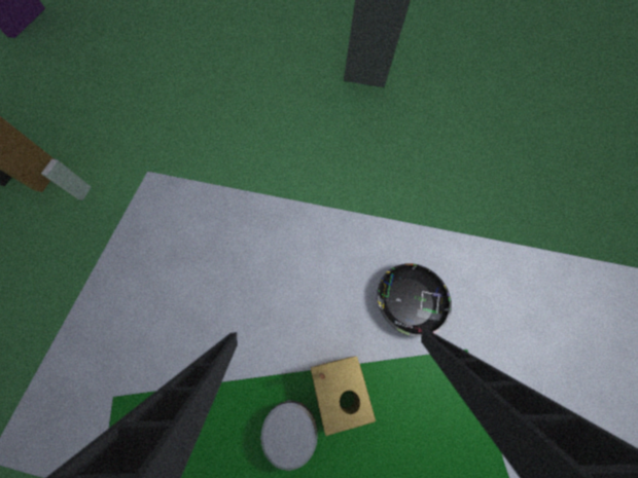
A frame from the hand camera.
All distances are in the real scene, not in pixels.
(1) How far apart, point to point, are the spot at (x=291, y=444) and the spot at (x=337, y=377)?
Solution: About 11.5 cm
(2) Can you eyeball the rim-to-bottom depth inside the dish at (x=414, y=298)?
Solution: About 2.5 cm
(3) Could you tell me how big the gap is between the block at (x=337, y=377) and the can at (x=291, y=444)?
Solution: About 1.1 cm
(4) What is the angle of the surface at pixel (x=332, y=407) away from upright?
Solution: About 90°
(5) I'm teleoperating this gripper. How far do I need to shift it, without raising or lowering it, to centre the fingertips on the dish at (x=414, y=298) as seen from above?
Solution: About 21.1 cm
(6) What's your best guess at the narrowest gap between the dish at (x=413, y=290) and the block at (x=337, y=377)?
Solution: About 8.5 cm
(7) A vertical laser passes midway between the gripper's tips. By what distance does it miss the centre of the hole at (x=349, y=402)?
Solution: About 9.2 cm
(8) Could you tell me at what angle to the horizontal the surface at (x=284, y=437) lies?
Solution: About 0°
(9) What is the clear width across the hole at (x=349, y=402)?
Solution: About 3.2 cm
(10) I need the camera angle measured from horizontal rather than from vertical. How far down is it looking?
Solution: About 66°
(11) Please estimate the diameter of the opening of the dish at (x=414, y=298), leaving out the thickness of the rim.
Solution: About 12.8 cm
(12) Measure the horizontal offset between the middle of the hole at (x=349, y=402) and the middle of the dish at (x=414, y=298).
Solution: About 21.0 cm
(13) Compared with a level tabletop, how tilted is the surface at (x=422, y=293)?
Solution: About 1°
